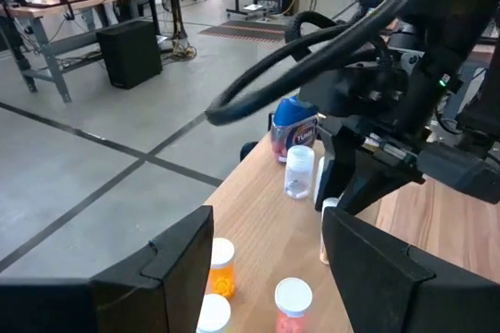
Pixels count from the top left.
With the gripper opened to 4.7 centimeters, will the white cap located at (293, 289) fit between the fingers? yes
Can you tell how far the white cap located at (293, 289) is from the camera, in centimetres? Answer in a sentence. It's roughly 21.3 centimeters from the lens.
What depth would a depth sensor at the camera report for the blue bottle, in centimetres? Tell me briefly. Somewhere near 39.5 centimeters.
